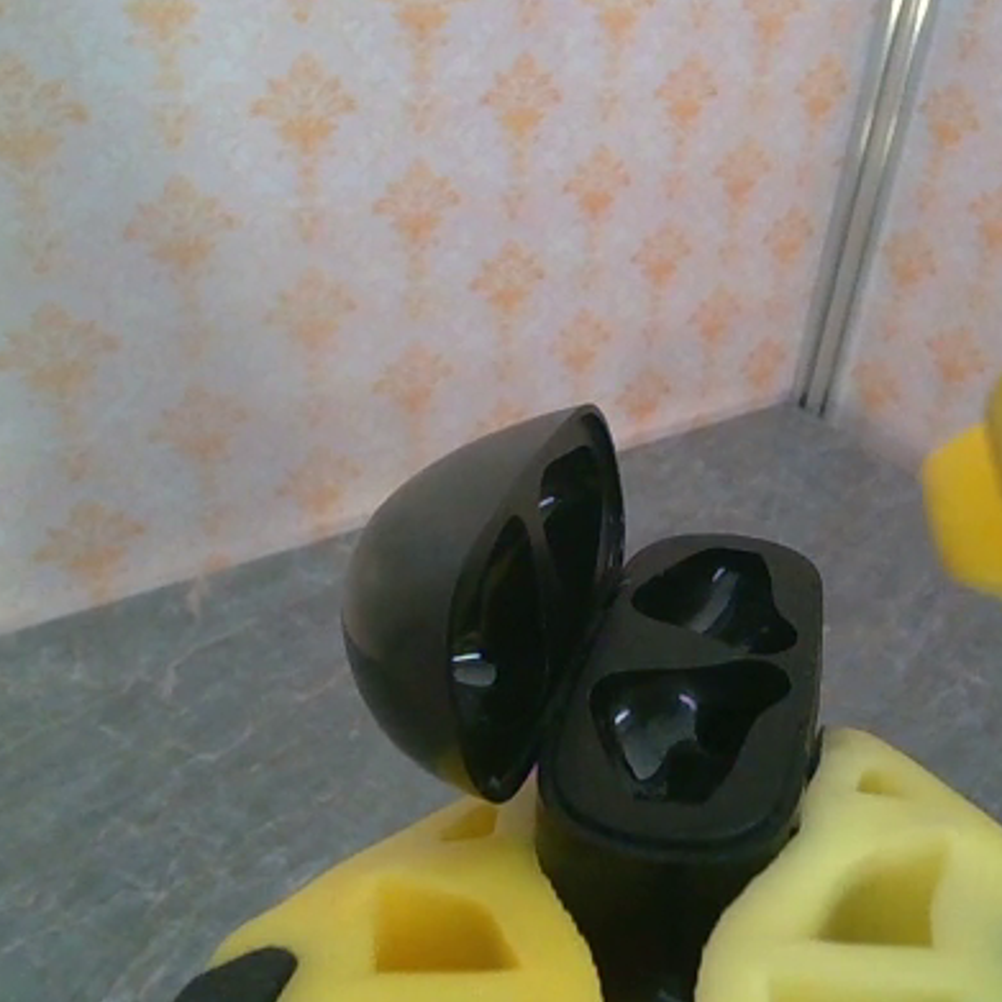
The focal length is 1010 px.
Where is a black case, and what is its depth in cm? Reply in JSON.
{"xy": [652, 680], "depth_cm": 8.6}
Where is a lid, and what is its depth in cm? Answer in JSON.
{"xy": [488, 565], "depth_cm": 7.6}
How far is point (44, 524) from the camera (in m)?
0.573
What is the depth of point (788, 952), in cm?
5.7
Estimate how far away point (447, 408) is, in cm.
72.3
